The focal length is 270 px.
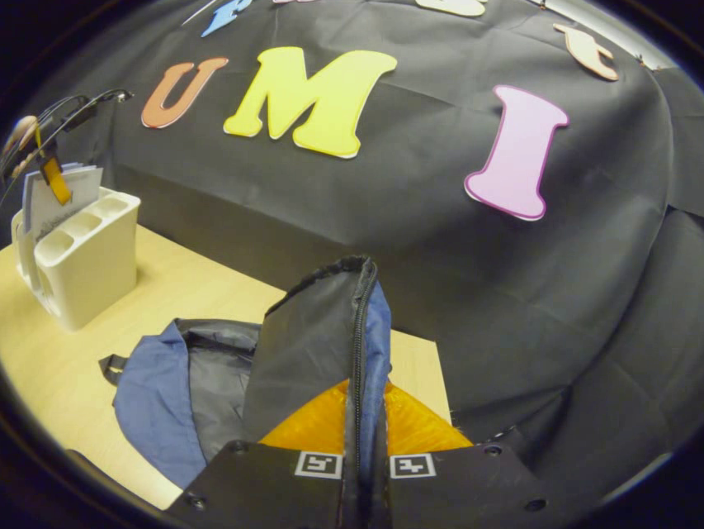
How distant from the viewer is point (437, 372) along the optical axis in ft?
1.614

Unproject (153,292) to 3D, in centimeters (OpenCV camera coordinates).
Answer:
(-40.8, 5.3, 44.4)

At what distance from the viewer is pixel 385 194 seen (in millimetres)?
484

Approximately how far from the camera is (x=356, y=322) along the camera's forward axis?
144 millimetres

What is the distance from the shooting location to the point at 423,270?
0.512 m

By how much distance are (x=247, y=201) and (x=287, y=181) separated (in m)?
0.108

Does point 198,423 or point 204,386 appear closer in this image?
point 198,423

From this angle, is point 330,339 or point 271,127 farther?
point 271,127

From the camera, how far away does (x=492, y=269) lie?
0.472 meters

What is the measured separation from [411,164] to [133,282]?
59.8 cm

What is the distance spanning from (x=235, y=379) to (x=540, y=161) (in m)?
0.648

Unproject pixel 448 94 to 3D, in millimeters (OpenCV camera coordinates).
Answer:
(178, -376, 405)

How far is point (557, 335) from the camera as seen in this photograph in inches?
17.71

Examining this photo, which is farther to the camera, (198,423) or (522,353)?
(522,353)

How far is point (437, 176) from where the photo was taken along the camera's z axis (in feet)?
1.471

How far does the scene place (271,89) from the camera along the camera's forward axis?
0.485m

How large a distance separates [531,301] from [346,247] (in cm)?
39.7
